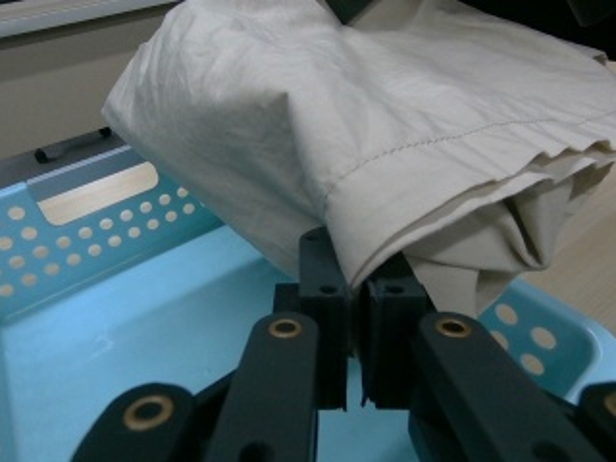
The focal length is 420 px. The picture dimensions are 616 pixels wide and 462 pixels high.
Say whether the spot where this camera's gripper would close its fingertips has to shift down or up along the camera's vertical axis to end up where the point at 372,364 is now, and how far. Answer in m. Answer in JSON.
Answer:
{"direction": "down", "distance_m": 0.019}

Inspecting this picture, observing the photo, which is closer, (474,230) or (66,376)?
(474,230)

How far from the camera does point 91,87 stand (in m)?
1.452

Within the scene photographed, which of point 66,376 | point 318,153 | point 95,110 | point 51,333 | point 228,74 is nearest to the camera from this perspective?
point 318,153

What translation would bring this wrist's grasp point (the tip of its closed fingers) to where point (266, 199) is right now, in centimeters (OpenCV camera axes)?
(-2.3, -1.8, 2.4)

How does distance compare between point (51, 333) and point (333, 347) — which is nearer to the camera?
point (333, 347)

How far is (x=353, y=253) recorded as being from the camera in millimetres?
88

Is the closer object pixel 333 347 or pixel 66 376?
pixel 333 347

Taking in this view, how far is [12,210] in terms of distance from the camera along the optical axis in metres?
0.263

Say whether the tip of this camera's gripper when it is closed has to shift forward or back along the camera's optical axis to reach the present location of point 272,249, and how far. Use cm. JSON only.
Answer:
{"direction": "forward", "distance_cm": 3.3}

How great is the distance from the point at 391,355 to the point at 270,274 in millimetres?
219

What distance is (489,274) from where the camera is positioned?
12.4cm

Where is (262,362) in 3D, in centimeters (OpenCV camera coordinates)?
(-0.7, 2.0, 6.2)

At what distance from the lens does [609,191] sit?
0.330 metres

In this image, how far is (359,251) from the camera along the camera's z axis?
0.285ft

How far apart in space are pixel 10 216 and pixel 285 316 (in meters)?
0.267

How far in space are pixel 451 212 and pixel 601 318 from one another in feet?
0.687

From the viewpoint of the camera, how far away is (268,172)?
0.123m

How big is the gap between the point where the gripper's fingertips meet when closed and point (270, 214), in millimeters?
37

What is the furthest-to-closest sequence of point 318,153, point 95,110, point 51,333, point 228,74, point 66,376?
1. point 95,110
2. point 51,333
3. point 66,376
4. point 228,74
5. point 318,153

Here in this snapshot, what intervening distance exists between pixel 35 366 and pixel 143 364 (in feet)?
0.223

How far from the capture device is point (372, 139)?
0.098 m

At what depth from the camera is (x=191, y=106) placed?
13.1 cm

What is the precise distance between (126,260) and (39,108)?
1.394m

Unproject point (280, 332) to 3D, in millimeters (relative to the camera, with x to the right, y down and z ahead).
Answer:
(-5, 18, 72)

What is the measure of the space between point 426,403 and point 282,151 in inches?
2.84

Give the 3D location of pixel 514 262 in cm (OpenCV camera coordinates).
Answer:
(6.1, 0.9, 12.2)
